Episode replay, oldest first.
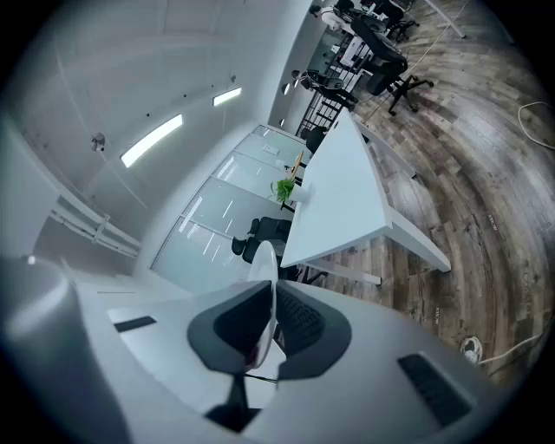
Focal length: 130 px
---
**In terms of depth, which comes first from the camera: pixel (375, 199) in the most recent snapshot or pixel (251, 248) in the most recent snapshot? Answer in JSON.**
{"estimate": "pixel (375, 199) in the most recent snapshot"}

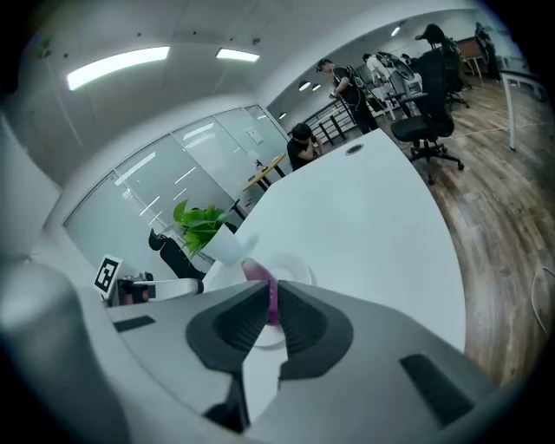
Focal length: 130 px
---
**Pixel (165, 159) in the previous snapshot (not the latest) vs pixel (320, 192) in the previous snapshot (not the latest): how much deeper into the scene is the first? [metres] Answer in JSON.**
{"estimate_m": 1.54}

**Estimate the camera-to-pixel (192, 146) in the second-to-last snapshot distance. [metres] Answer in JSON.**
{"estimate_m": 2.67}

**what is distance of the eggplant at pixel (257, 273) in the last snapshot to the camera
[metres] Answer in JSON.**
{"estimate_m": 0.19}

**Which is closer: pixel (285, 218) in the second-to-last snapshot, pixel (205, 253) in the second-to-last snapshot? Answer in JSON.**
{"estimate": "pixel (205, 253) in the second-to-last snapshot"}

